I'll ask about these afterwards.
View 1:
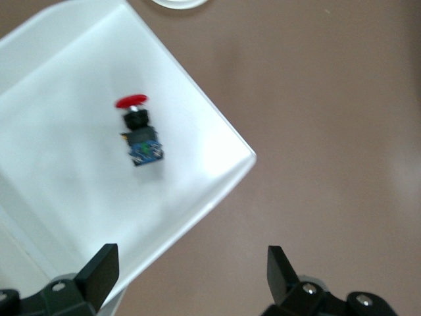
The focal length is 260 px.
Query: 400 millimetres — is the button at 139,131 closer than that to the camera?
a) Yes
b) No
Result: a
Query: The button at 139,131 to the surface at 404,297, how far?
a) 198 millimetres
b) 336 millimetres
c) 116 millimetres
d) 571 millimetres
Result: d
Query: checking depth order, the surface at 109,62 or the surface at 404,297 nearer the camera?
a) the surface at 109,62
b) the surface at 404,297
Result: a
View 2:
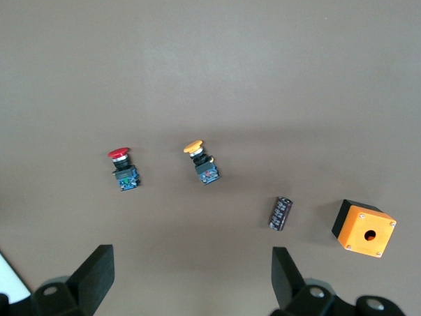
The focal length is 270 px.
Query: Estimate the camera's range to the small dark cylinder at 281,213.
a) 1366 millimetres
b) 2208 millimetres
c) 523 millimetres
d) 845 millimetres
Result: c
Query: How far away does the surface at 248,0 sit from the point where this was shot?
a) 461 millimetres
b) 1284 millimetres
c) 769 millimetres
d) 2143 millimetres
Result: a
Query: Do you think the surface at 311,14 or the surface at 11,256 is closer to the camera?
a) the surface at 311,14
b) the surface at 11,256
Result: a
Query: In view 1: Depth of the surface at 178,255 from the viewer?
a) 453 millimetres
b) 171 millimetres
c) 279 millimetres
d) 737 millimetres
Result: a
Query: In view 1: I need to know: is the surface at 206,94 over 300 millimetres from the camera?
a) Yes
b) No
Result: a
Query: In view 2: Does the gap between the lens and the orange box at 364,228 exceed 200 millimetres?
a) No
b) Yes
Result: b
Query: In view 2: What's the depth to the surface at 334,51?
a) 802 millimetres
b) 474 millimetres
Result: b
